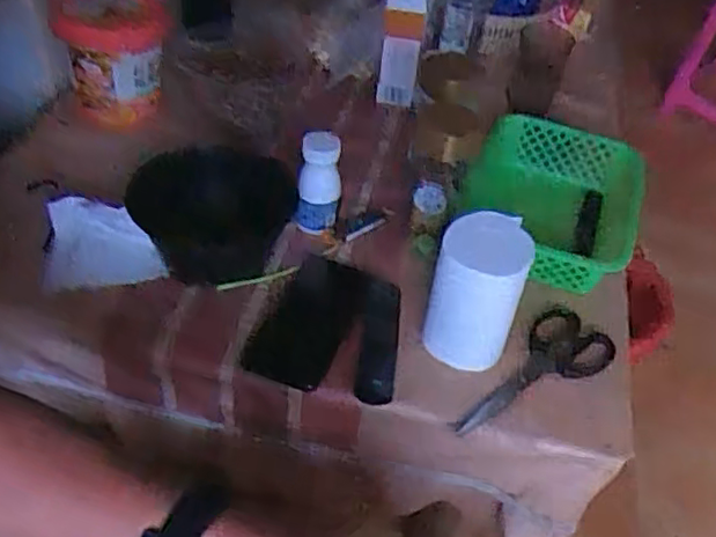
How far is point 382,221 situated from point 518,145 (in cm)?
21.9

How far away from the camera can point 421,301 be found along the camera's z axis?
2.429 ft

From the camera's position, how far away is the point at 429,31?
1.081 metres

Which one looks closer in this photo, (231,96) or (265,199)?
(265,199)

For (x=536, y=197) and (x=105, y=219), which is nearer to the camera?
(x=105, y=219)

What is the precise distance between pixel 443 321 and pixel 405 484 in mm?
180

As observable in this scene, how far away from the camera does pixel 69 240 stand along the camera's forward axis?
0.755 metres

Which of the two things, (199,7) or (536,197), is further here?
(199,7)

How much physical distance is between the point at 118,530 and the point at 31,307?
404 millimetres

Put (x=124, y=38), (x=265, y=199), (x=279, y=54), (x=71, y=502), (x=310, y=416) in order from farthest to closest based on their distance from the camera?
(x=279, y=54), (x=124, y=38), (x=265, y=199), (x=310, y=416), (x=71, y=502)

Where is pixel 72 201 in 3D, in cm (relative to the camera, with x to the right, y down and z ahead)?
(-29.1, -6.8, 74.7)

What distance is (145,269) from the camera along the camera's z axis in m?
0.748

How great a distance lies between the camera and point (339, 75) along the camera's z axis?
1.049 metres

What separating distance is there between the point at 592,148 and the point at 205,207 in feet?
1.555

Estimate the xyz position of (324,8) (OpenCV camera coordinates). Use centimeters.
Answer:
(-5.3, -41.0, 115.7)

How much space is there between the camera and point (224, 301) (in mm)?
734

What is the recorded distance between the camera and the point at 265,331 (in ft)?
3.097

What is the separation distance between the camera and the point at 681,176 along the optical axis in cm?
185.8

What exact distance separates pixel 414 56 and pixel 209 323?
47.3 centimetres

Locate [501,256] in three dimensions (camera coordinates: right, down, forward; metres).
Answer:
(0.121, -0.010, 0.618)

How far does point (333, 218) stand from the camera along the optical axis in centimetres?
80.9

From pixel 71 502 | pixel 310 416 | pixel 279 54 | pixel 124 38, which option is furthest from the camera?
pixel 279 54

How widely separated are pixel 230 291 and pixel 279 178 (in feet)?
0.415
